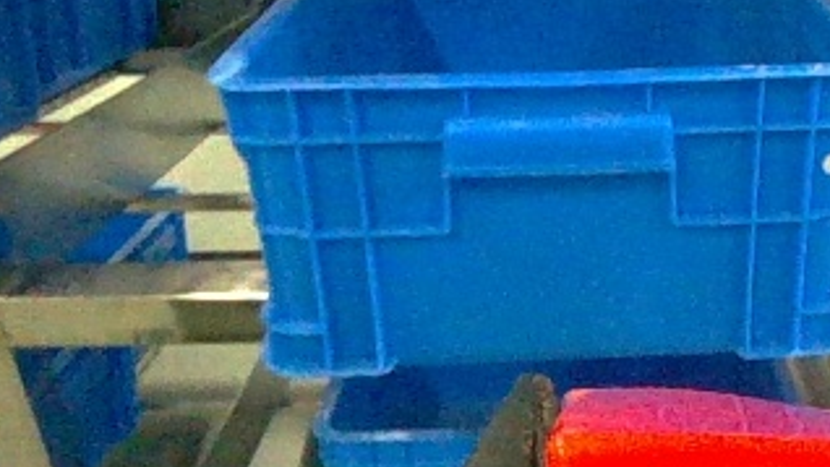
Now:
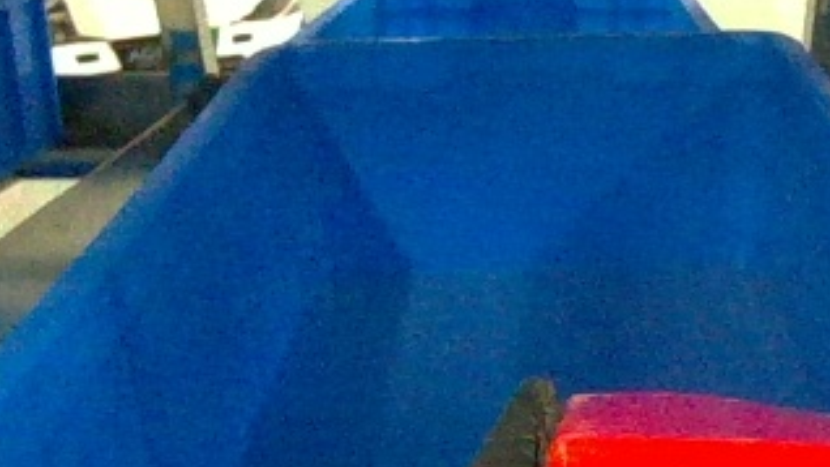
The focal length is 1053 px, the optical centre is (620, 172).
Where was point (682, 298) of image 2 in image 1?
hidden
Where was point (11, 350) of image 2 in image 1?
[254, 28]
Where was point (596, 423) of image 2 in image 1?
on the gripper
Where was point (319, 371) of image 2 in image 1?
hidden
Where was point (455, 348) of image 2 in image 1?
hidden
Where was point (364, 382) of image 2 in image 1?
hidden
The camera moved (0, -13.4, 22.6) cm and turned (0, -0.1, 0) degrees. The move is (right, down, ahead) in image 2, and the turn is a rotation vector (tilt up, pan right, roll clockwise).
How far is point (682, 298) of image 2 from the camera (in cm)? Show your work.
Match in image 1: hidden, so can't triangulate
Depth ≈ 67.5 cm
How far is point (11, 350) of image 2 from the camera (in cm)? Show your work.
Match in image 1: (254, 28)
Lens distortion: small
Corrected for the turn = (254, 28) rotated by (0, 0.1, 0) degrees = (256, 28)
Shift in y = 28 - 350 = -322 px
Pixels from centre = 28 - 172 = -144 px
Depth = (focal length * move down - pixels from centre * move ahead) / shift = (1053 * (-13.4) - (-144) * 22.6) / (-322) = (-14110.2 - (-3254.4)) / (-322) = -10855.8 / (-322) = 33.7 cm
